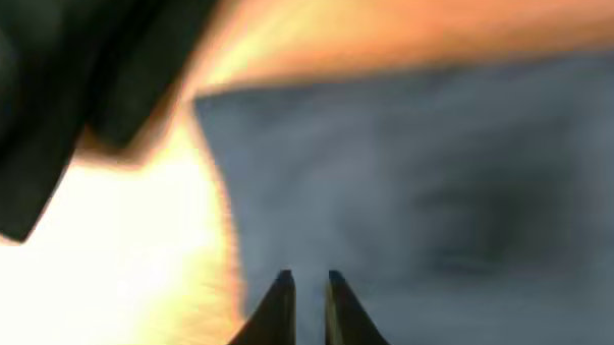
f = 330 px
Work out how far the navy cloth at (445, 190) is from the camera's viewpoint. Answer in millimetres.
It's about 157mm away.

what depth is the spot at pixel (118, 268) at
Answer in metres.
Looks like 0.172m.

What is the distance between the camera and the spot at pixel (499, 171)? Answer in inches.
Approximately 6.1in.

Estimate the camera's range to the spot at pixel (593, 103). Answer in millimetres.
Approximately 144mm.

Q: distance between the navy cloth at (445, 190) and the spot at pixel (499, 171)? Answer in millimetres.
About 27mm.

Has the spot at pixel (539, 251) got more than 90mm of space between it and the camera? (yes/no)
Yes.

